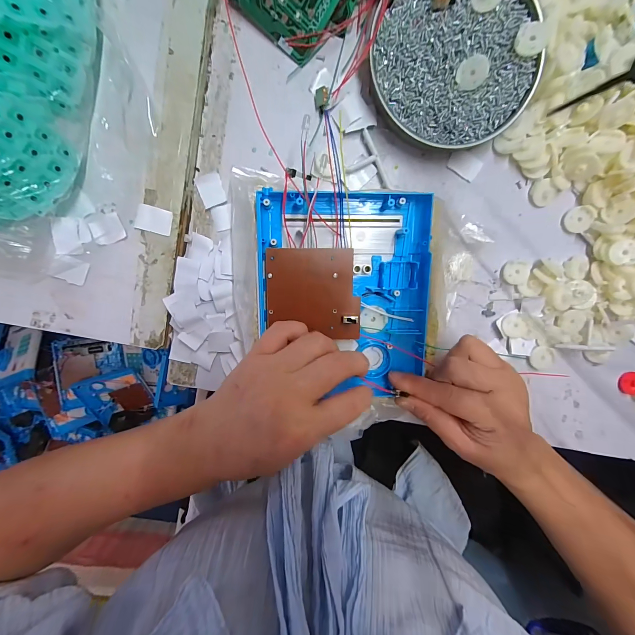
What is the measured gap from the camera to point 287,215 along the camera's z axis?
225 millimetres

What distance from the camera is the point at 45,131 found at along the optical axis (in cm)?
20.6

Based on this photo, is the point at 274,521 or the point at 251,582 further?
the point at 274,521

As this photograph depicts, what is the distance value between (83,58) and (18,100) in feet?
0.191

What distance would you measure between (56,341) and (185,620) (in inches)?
28.59

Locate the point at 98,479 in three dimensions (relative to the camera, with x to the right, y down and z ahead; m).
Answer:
(-0.158, 0.117, 0.211)

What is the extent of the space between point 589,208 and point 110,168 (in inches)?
16.32

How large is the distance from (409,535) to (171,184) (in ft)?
1.090

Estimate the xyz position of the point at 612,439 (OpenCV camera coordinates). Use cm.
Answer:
(30.9, 12.8, 30.8)

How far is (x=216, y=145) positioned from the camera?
0.828 ft

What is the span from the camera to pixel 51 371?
0.674 metres

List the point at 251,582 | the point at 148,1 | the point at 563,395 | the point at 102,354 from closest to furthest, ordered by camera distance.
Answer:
1. the point at 251,582
2. the point at 148,1
3. the point at 563,395
4. the point at 102,354

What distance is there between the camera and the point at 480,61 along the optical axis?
0.236m

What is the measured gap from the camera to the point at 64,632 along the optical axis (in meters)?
0.168

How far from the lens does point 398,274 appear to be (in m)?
0.241

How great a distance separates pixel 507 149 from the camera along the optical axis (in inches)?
10.14

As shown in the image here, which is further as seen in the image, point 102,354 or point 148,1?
point 102,354

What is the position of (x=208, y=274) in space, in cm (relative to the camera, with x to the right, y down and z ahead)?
(-9.6, -3.8, 25.9)

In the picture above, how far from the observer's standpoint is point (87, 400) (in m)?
0.679

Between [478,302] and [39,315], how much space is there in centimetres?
39.7

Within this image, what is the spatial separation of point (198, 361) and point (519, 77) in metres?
0.363

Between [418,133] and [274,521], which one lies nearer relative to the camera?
[274,521]

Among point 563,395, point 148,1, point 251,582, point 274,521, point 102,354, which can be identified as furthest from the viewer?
point 102,354
